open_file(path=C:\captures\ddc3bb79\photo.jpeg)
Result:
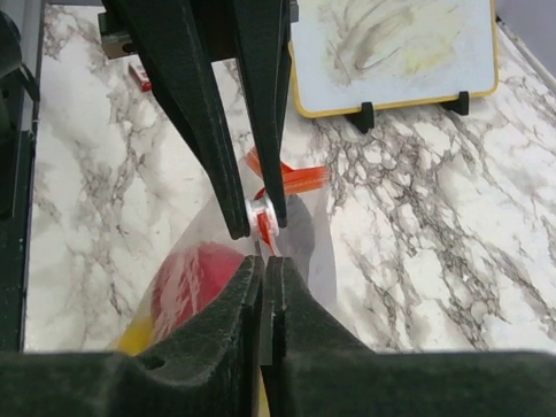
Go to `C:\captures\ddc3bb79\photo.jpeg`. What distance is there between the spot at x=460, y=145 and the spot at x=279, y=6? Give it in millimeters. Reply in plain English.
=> Close to 521 millimeters.
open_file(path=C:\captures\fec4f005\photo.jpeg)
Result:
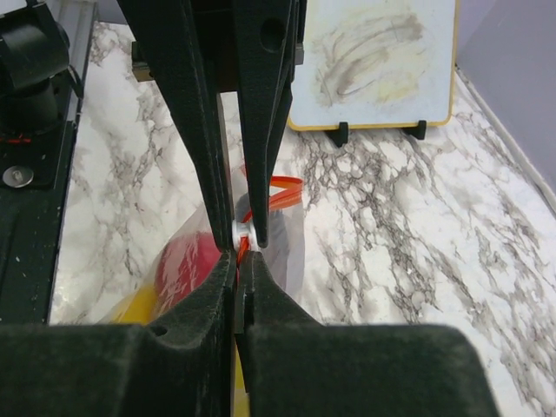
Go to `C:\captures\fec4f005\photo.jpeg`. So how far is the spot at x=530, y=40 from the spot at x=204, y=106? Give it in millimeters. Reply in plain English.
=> It comes to 793 millimeters.
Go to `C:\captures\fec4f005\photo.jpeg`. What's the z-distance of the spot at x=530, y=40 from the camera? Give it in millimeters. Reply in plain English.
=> Depth: 697 millimeters.
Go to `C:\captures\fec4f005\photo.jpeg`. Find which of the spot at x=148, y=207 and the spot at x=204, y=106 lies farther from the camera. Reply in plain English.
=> The spot at x=148, y=207 is the more distant one.
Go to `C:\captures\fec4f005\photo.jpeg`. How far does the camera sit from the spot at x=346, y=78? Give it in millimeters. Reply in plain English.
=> Somewhere near 544 millimeters.
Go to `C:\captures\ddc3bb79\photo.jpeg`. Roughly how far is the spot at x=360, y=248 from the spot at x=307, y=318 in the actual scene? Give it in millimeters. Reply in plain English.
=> Estimated: 404 millimeters.
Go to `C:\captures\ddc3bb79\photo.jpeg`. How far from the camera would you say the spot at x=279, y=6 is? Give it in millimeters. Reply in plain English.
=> About 145 millimeters.
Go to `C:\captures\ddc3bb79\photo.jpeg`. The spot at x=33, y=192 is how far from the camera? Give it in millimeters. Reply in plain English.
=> About 464 millimeters.
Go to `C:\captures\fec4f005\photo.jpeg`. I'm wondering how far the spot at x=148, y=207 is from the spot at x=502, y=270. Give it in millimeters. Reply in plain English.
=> I get 463 millimeters.
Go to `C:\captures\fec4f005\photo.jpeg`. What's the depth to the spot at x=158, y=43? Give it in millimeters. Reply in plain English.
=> I'd estimate 114 millimeters.
